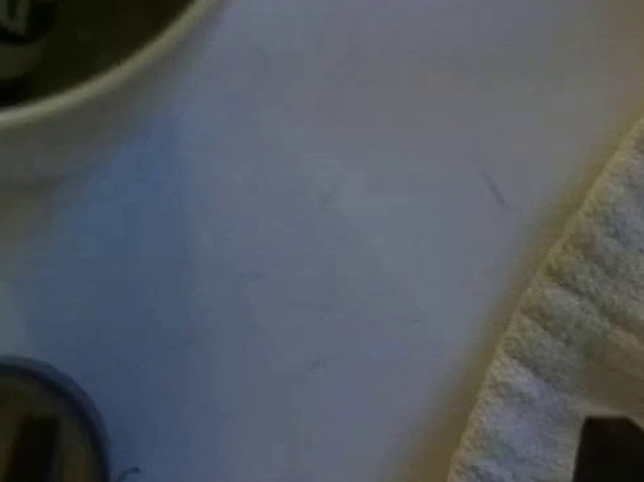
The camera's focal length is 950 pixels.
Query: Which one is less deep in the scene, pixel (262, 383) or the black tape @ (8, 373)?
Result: black tape @ (8, 373)
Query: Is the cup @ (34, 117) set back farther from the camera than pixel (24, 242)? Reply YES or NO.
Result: NO
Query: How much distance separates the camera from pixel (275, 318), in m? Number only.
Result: 0.21
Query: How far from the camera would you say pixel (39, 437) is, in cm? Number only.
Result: 14
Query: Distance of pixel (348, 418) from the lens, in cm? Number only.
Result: 21
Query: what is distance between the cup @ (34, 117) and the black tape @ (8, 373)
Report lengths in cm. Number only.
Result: 10
